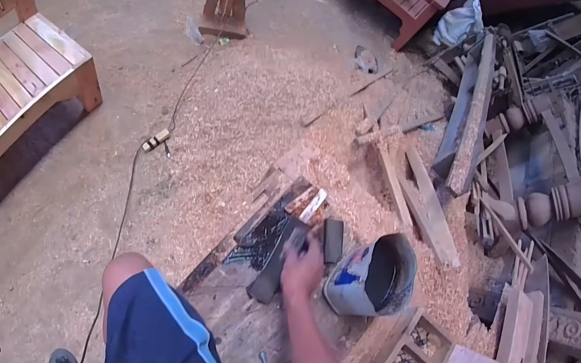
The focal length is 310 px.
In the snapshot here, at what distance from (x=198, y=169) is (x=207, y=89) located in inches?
16.98

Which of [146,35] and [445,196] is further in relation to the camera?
[146,35]

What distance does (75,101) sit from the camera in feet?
4.435

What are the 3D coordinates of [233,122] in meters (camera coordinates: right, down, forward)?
(-0.252, -0.271, 1.378)

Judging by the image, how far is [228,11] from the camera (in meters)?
1.674

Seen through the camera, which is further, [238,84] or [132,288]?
[238,84]

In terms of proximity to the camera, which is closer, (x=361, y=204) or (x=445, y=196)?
(x=361, y=204)

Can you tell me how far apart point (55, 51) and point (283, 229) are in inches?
49.62

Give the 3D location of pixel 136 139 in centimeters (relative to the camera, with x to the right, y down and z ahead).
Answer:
(-75.4, -22.6, 141.4)

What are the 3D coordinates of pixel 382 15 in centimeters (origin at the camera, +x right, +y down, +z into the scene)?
(86.3, -149.2, 243.7)

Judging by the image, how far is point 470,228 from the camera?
1.437 metres

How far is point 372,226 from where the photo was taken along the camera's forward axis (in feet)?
2.713

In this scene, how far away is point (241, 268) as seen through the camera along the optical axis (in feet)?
2.104

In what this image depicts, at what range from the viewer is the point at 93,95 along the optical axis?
1322 mm

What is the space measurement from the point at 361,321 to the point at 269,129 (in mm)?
893

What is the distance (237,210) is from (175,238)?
30.9cm

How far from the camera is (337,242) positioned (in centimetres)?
73.4

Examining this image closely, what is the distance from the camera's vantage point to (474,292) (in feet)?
4.106

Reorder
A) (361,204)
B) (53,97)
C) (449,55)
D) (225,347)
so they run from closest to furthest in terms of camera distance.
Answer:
(225,347)
(361,204)
(53,97)
(449,55)

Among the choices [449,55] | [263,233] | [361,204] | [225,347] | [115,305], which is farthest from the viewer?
[449,55]

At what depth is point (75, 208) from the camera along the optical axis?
1.198m

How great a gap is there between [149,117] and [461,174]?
4.694 feet

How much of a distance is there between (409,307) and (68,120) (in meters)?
1.717
